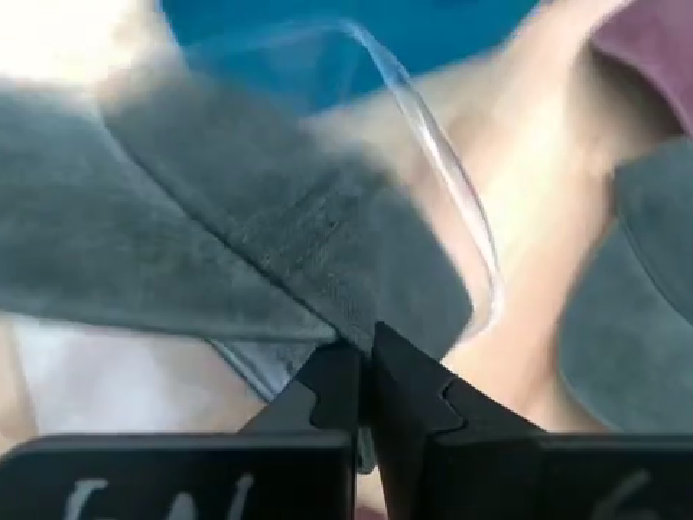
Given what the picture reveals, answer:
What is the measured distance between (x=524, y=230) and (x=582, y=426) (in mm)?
125

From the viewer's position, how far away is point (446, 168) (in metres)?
0.321

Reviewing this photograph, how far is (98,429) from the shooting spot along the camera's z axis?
23.8 centimetres

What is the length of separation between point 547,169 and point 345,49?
0.161 metres

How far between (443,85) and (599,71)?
0.129 m

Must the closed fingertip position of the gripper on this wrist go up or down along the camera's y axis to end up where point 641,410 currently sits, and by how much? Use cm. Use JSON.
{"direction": "down", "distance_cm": 6.0}

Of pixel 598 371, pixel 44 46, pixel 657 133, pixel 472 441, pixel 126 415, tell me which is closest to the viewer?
pixel 472 441

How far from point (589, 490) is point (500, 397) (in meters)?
0.261

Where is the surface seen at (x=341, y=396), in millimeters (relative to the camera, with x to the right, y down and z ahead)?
(-1, 20, 69)

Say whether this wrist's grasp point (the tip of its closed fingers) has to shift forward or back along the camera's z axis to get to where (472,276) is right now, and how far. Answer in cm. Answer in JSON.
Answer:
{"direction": "forward", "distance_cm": 19.0}

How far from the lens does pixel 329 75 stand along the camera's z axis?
1.026ft

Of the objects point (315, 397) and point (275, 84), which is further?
point (275, 84)

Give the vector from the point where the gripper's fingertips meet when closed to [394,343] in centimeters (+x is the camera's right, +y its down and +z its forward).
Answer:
(0.5, -0.4, -1.9)

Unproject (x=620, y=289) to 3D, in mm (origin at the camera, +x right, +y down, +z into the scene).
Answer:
(163, 18, 286)

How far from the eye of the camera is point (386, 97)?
332 millimetres

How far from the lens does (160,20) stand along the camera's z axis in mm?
322

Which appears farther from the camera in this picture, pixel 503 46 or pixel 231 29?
pixel 503 46

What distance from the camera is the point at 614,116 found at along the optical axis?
35.8 cm

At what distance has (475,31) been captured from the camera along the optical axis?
1.086ft

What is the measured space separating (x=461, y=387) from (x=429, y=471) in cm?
1.6

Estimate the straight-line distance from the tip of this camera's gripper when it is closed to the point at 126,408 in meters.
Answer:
0.191

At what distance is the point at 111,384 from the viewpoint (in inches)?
9.71

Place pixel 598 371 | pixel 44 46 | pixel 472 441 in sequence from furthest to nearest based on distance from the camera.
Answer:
1. pixel 44 46
2. pixel 598 371
3. pixel 472 441

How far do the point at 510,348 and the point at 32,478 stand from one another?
0.939ft

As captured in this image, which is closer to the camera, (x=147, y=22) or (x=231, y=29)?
(x=231, y=29)

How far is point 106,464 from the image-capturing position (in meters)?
0.033

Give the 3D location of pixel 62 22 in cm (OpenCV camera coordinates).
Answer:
(-19.6, -16.4, 31.1)
